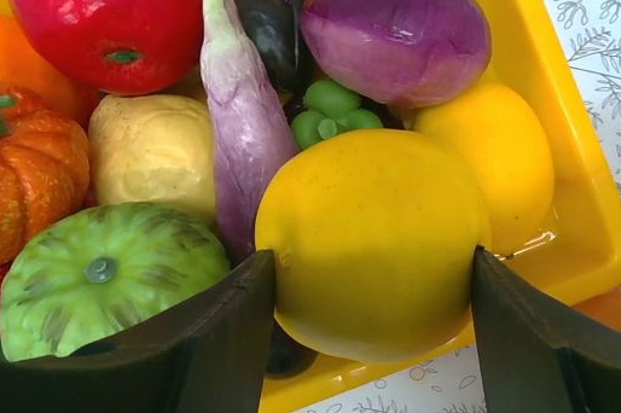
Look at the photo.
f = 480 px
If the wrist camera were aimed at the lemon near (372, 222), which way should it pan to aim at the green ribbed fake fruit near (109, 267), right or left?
left
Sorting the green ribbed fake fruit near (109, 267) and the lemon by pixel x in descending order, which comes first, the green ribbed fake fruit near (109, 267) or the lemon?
the lemon
